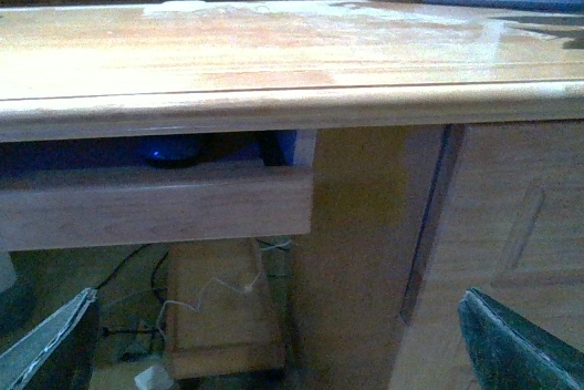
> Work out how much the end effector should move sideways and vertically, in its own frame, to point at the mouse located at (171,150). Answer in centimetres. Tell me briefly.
It's 5.4 centimetres left and 4.4 centimetres down.
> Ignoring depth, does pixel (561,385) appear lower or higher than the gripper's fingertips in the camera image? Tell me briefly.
In the camera image, pixel (561,385) appears lower than the gripper's fingertips.
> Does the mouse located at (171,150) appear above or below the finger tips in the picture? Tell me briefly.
The mouse located at (171,150) appears above the finger tips in the picture.
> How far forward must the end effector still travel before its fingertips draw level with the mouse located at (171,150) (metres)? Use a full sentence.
The approach depth from the fingertips to the mouse located at (171,150) is about 0.195 metres.
